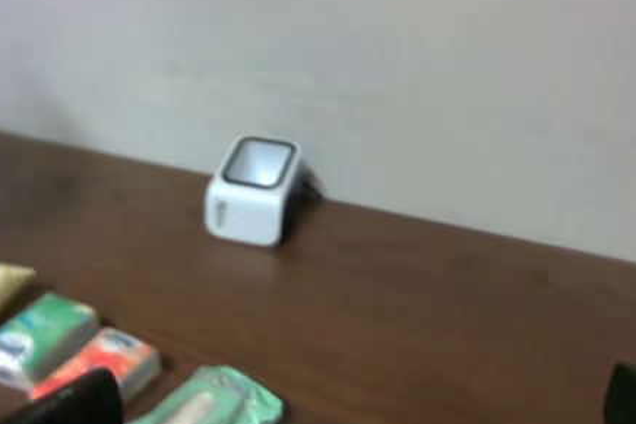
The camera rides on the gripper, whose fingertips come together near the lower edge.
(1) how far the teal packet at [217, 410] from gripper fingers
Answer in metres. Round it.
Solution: The separation between the fingertips and the teal packet at [217, 410] measures 0.25 m.
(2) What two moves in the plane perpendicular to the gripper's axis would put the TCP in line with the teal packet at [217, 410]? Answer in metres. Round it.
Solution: In the gripper's frame, pointing the fingers straight at the teal packet at [217, 410] calls for a shift of 0.09 m to the left and 0.16 m down.
